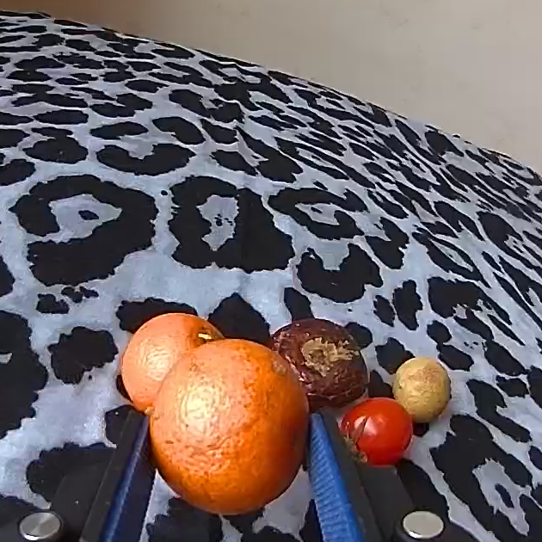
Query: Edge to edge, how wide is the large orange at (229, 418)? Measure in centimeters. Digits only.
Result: 3
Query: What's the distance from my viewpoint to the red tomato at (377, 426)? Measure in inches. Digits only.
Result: 7
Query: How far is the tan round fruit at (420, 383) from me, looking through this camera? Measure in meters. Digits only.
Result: 0.21
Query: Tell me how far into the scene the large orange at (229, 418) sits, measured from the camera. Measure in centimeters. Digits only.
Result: 11
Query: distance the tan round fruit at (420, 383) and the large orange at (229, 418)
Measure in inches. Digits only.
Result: 5
